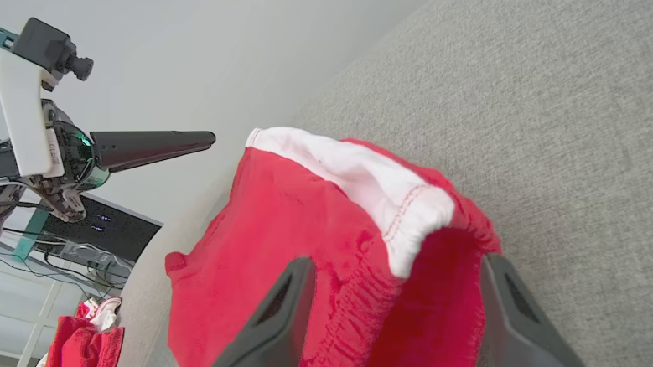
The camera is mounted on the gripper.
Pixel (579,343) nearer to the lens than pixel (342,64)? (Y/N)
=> Y
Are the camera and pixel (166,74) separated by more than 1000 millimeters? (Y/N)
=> N
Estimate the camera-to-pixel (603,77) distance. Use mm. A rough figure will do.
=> 145 millimeters
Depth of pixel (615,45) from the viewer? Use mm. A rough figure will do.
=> 149 millimeters
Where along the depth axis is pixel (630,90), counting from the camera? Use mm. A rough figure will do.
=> 133 millimeters
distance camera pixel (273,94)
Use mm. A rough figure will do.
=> 774 millimeters
